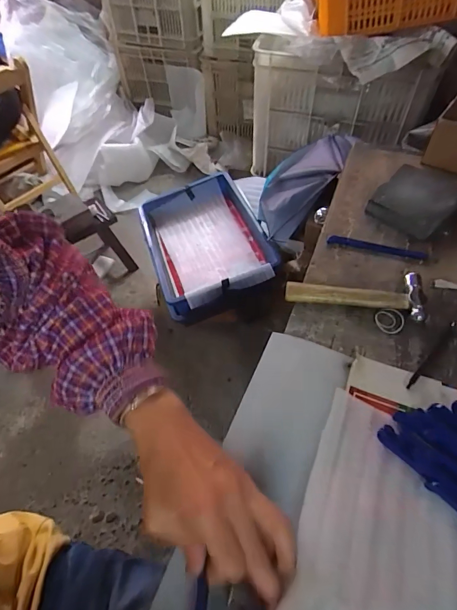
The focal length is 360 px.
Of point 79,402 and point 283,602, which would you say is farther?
point 79,402

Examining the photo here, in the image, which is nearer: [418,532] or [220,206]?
[418,532]

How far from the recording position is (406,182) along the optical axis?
0.505 metres

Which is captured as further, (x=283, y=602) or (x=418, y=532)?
(x=418, y=532)

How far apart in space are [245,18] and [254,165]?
0.385m

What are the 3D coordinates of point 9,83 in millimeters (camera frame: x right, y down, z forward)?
(-664, -672, 1098)

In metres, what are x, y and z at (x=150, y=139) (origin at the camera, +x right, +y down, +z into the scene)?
(-0.331, -0.704, 1.544)

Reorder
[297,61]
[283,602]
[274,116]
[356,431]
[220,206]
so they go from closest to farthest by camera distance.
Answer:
[283,602] → [356,431] → [297,61] → [274,116] → [220,206]

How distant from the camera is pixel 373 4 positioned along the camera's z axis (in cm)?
81.5

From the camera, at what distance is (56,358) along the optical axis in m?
0.324

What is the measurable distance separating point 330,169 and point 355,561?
70.6 centimetres

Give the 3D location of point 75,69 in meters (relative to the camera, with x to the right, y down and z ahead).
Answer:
(-0.712, -1.098, 1.691)

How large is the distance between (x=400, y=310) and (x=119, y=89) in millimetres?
1826

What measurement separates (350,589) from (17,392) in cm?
103.8

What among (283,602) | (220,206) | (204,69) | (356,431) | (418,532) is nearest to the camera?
(283,602)

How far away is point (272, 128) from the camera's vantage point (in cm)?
102.4

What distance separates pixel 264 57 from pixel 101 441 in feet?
3.453

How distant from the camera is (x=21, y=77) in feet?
3.619

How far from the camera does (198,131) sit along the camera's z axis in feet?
5.619

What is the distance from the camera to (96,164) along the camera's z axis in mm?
1560

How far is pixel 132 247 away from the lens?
143.2 cm

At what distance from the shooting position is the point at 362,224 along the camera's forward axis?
0.502 m

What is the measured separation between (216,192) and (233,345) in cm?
45.9
